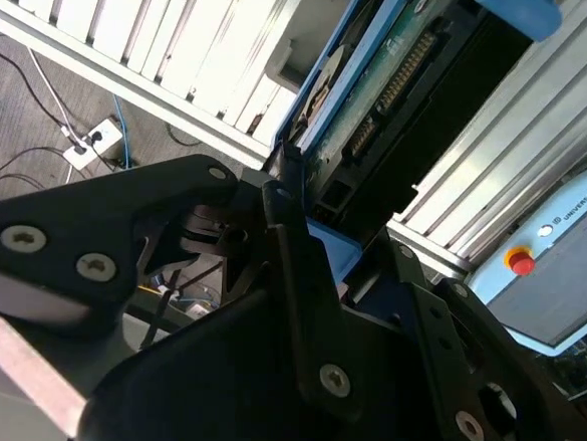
pixel (x=455, y=295) depth estimate - 0.117 m
distance from camera to pixel (x=45, y=308) - 0.062 m
pixel (x=247, y=4)/pixel (x=15, y=75) farther from lens - pixel (x=15, y=75)
measured depth of pixel (x=154, y=169) - 0.098 m
estimated depth of pixel (x=107, y=169) - 1.410 m
pixel (x=60, y=335) range from camera - 0.064 m
3D dist pixel (x=15, y=75) to pixel (x=107, y=169) - 0.405 m
